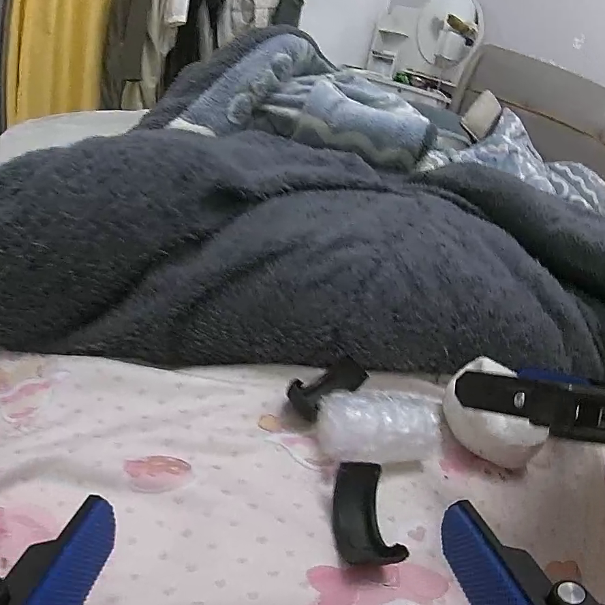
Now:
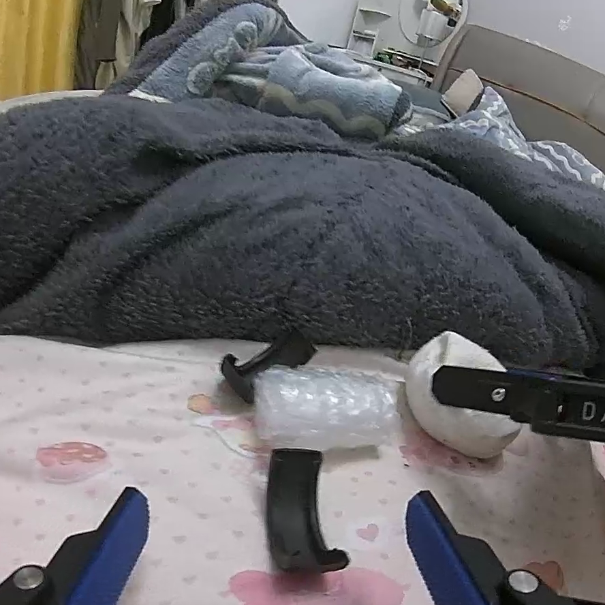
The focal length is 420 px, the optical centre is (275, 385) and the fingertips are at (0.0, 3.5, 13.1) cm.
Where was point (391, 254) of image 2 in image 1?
[431, 289]
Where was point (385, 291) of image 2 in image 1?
[426, 323]
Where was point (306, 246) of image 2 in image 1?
[358, 283]
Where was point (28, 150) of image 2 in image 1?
[107, 184]
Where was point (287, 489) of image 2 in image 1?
[351, 496]
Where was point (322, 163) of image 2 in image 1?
[366, 202]
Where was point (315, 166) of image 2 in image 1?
[359, 205]
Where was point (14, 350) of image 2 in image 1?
[91, 370]
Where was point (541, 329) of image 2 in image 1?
[560, 354]
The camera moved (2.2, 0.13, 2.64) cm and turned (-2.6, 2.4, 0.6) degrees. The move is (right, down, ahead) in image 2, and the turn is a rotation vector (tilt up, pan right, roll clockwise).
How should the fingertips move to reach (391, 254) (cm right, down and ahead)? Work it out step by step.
Match in image 1: (431, 289)
Lens distortion: too large to triangulate
Depth ≈ 22.4 cm
Right of the camera ≈ 6.6 cm
Down from the camera ≈ -7.4 cm
Offset = (right, down, depth) - fingertips = (6.6, -7.4, 22.4) - (0.0, 3.5, 13.1) = (6.6, -10.9, 9.3) cm
Between the fingers? no
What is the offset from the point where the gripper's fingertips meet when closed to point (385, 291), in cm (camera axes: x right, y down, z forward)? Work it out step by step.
Match in image 1: (426, 323)
Lens distortion: too large to triangulate
Depth ≈ 22.2 cm
Right of the camera ≈ 6.1 cm
Down from the camera ≈ -5.2 cm
Offset = (right, down, depth) - fingertips = (6.1, -5.2, 22.2) - (0.0, 3.5, 13.1) = (6.1, -8.7, 9.1) cm
Between the fingers? no
